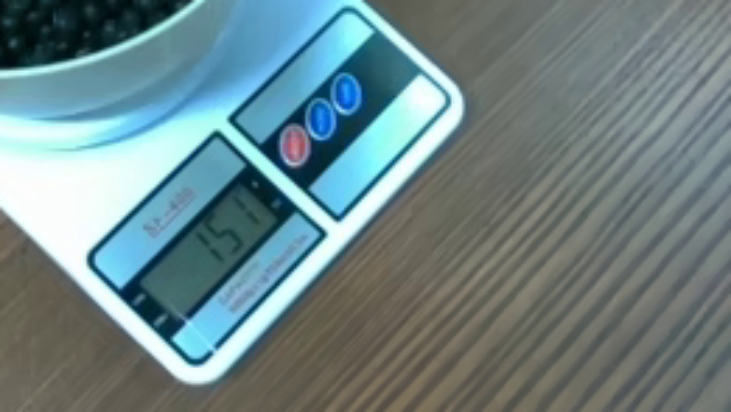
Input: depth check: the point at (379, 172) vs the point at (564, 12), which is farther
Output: The point at (564, 12)
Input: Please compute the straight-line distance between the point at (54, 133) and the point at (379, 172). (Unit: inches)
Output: Roughly 4.6 inches
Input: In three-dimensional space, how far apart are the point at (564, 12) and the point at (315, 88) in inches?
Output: Roughly 4.7 inches
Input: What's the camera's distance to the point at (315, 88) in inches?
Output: Roughly 13.4 inches
